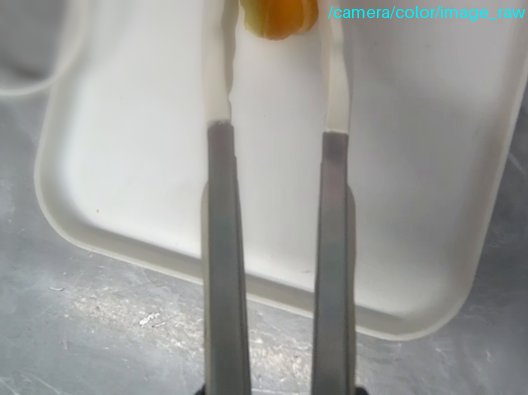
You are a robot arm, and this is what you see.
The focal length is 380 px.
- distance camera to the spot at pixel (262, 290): 19.4 centimetres
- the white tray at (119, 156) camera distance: 20.5 centimetres
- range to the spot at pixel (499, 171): 17.4 centimetres
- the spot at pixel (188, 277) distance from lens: 19.2 centimetres
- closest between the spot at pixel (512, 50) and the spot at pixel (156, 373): the spot at pixel (512, 50)
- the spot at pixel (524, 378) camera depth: 18.8 centimetres
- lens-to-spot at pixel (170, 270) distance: 19.3 centimetres
